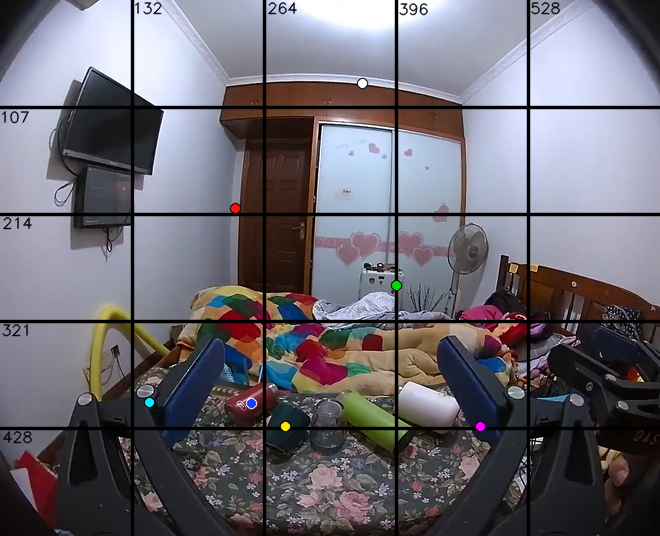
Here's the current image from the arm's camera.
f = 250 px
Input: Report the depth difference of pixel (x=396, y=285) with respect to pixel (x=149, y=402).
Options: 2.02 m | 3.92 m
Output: 2.02 m
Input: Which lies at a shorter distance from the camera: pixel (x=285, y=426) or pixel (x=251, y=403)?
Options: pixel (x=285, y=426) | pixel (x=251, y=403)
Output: pixel (x=285, y=426)
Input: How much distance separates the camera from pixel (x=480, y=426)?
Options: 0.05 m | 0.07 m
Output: 0.07 m
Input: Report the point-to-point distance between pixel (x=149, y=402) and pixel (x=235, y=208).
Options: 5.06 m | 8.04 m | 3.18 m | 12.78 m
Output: 3.18 m
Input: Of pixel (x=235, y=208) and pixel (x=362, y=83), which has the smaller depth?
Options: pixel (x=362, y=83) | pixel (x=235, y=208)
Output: pixel (x=362, y=83)
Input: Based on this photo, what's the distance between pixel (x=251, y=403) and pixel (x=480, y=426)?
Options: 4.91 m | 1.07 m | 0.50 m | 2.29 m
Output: 0.50 m
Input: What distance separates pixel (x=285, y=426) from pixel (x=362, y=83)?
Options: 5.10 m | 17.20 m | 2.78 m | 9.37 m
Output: 2.78 m
